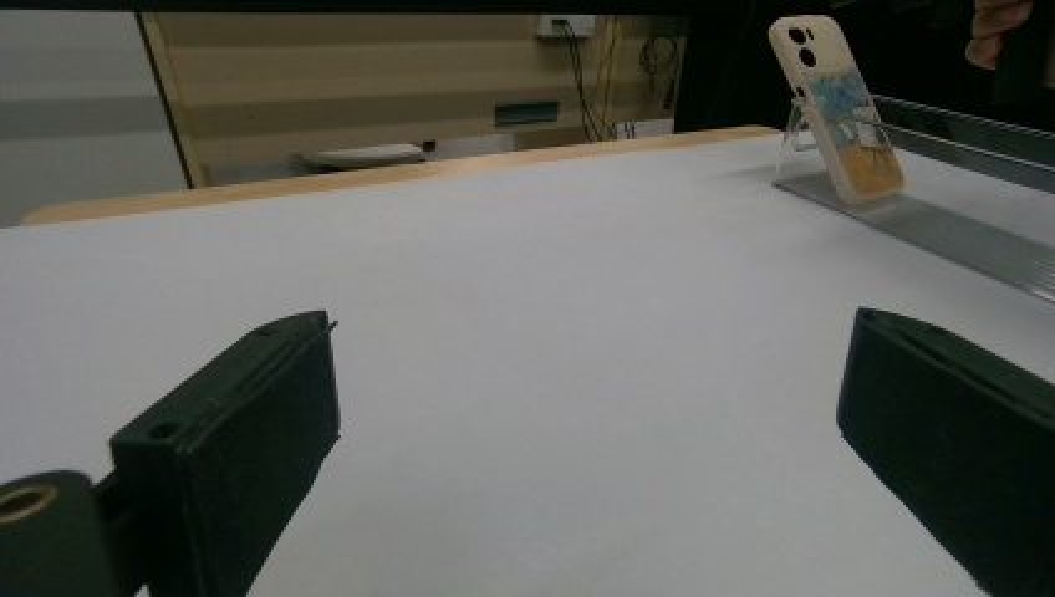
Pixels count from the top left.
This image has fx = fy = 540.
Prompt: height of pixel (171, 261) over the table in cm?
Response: 0.0

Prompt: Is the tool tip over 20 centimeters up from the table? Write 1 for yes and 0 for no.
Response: 0

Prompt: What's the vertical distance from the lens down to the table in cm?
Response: 15.9

